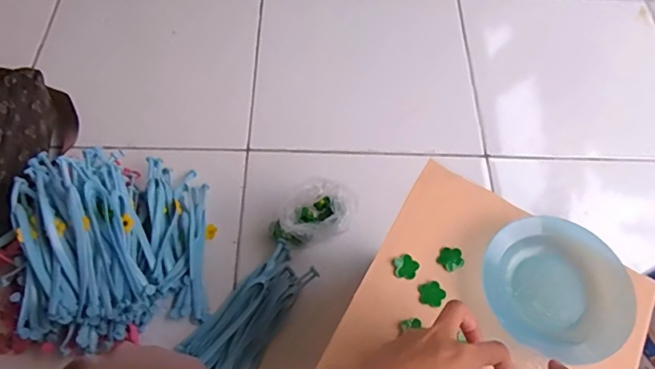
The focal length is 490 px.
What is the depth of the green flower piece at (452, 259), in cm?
46.7
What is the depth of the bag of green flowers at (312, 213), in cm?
71.0
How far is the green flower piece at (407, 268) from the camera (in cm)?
45.9
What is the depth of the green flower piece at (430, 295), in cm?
44.9
